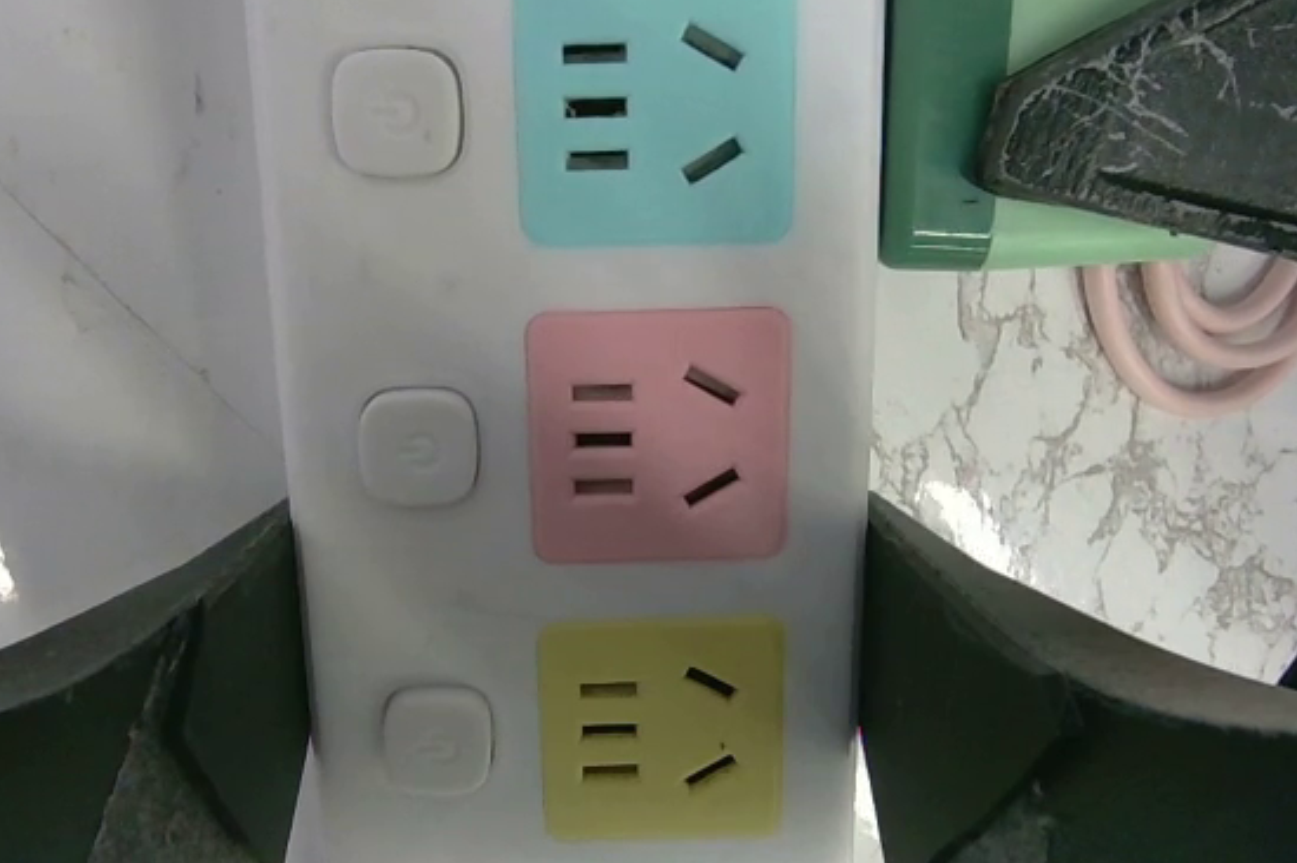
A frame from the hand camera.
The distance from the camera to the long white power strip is 4 in.
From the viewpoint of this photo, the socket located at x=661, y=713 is 5 in away.
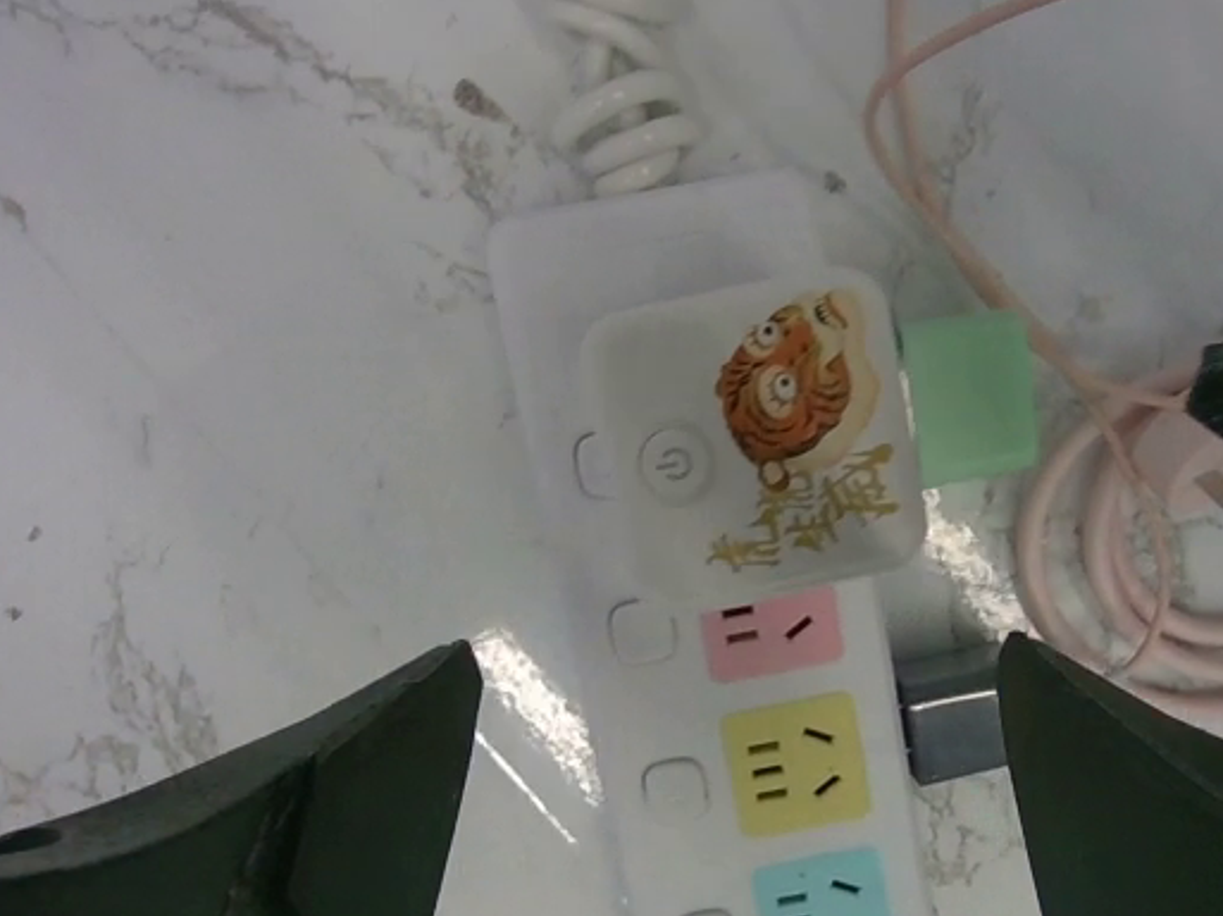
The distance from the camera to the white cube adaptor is 7 in.
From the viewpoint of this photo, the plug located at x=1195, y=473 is 9 in away.
